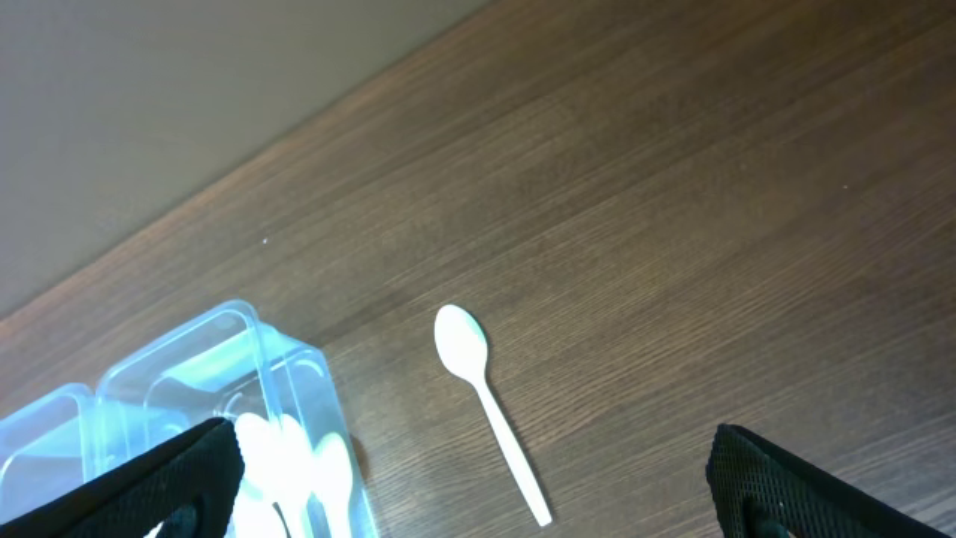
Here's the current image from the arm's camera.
How far in front of the end effector tip, along its axis, is the white spoon at column 459, row 336 (inches)? No need to be exact.
10
Does the direction the gripper faces take it within 2 inches of the white spoon at column 459, row 336? Yes or no?
no
